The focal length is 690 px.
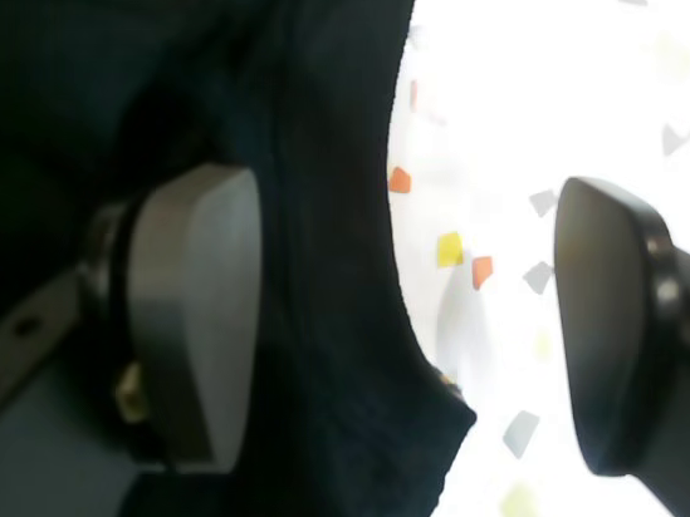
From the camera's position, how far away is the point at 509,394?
0.167 m

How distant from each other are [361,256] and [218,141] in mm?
39

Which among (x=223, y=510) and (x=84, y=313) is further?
(x=223, y=510)

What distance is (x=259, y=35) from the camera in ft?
0.475

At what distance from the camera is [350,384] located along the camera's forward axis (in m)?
0.155

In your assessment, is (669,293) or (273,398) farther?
(273,398)

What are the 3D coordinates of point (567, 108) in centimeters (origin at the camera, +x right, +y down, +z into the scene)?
(5.4, -3.6, 16.4)

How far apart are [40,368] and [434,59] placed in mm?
114

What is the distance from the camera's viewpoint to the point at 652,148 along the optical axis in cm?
16.9

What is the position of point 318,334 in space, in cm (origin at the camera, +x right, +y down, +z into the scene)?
(-0.5, 1.7, 15.2)

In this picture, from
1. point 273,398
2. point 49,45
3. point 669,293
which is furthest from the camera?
point 273,398

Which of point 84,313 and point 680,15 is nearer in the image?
point 84,313

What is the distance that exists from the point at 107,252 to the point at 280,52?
7.7 centimetres

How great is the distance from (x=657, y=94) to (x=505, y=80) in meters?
0.041

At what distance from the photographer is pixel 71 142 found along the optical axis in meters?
0.124

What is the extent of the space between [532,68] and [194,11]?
3.09 inches

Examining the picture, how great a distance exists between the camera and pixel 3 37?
11.8 centimetres

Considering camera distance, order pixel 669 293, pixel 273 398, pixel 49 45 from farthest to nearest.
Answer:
pixel 273 398, pixel 49 45, pixel 669 293

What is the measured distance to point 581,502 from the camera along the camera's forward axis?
17.2 cm

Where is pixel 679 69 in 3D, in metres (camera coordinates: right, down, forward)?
(0.084, -0.047, 0.168)

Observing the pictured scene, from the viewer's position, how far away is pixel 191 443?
9.1 cm

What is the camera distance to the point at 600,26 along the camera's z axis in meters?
0.164

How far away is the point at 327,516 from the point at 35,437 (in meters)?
0.088
